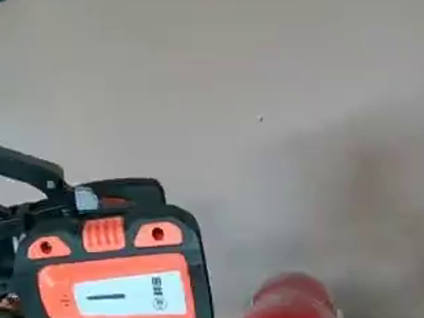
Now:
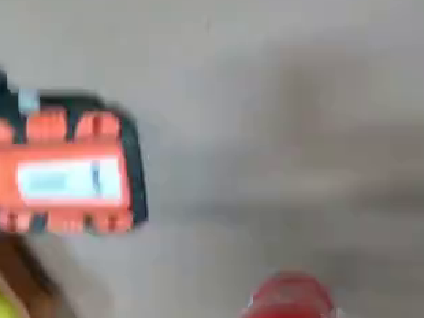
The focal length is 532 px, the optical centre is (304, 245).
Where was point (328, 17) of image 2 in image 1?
[387, 106]
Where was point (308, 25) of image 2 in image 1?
[365, 115]
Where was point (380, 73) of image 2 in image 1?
out of view
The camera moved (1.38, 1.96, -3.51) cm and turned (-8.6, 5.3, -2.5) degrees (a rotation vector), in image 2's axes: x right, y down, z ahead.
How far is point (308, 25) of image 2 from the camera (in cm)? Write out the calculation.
In image 1: (365, 115)
Lens distortion: small
Corrected for the turn = (365, 115) rotated by (8.6, -5.3, 2.5) degrees = (325, 30)
Shift in x = 325 - 308 = 17 px
Pixels from centre = 325 - 304 = 21 px
Depth = (focal length * move right - pixels from centre * move ahead) / shift = (532 * 1.38 - 21 * (-3.51)) / 17 = (734.16 - (-73.71)) / 17 = 807.87 / 17 = 47.5 cm
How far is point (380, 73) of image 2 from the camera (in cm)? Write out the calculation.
In image 1: out of view, so can't triangulate
Estimated depth ~ 44.8 cm
